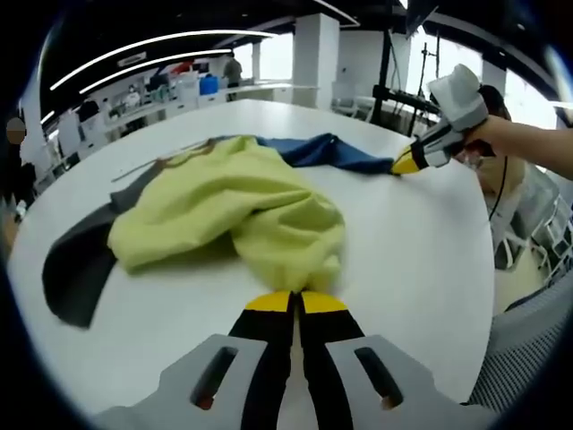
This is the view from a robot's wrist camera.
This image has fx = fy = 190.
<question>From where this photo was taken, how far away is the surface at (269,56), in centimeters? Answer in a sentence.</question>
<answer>From the lens, the surface at (269,56) is about 396.6 centimeters away.</answer>
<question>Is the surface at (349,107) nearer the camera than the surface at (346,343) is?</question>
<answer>no</answer>
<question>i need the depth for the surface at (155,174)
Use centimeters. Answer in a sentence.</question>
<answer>Measured from the camera, the surface at (155,174) is 25.5 centimeters away.</answer>
